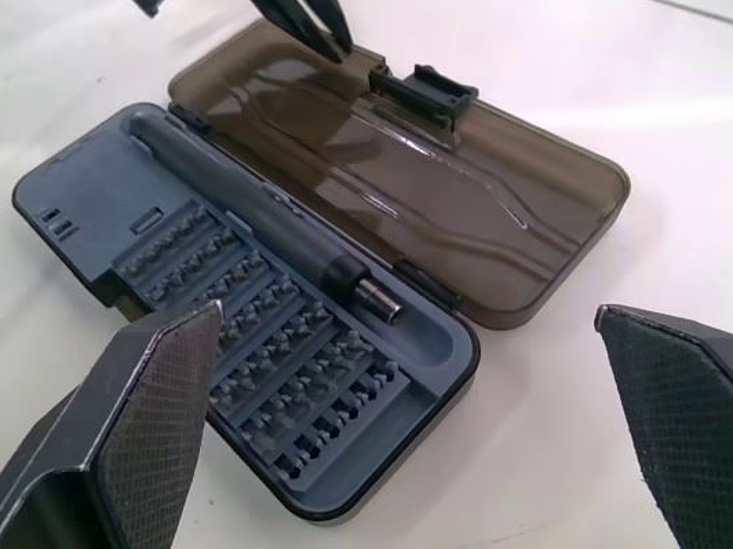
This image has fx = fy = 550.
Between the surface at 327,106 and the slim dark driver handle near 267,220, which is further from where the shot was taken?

surface at 327,106

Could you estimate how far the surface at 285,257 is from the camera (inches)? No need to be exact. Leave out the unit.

8

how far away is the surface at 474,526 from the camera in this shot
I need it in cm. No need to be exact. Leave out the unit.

16

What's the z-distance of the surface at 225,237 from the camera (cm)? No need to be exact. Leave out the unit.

21

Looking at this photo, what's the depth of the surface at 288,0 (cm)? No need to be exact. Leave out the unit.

25

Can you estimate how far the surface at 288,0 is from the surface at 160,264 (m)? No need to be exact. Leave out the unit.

0.14

